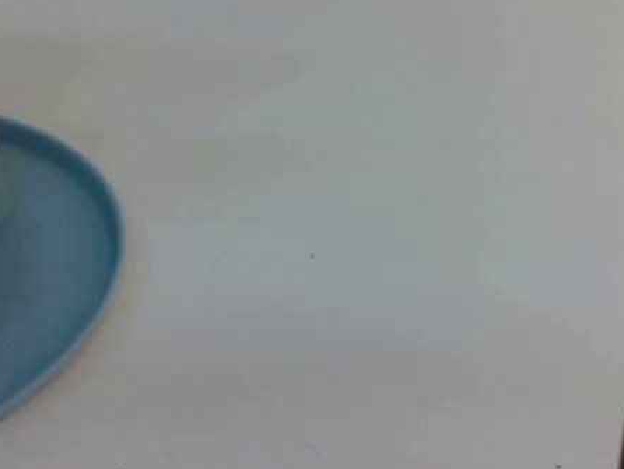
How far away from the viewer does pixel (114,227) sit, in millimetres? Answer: 346 mm.
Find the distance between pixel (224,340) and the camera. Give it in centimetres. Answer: 31.0 cm.
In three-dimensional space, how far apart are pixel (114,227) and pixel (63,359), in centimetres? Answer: 6.9 cm.
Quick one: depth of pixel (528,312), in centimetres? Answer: 33.0 cm.
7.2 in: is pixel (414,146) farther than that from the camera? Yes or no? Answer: Yes.
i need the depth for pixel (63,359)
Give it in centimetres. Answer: 29.4 cm.
